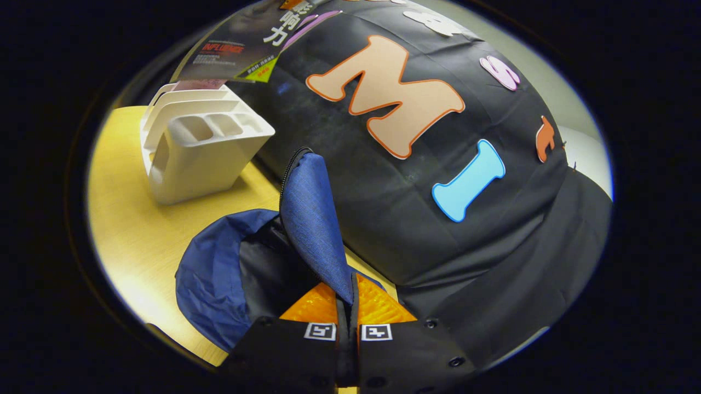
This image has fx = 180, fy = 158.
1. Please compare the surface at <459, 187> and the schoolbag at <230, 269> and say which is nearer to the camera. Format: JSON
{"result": "schoolbag at <230, 269>"}
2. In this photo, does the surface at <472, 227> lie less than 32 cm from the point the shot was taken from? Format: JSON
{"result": false}
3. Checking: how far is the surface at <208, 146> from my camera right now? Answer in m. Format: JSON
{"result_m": 0.175}
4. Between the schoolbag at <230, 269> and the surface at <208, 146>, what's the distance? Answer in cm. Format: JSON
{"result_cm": 19.0}
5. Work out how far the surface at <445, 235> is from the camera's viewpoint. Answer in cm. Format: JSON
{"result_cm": 50.2}
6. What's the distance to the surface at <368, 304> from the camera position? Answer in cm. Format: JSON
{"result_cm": 8.8}
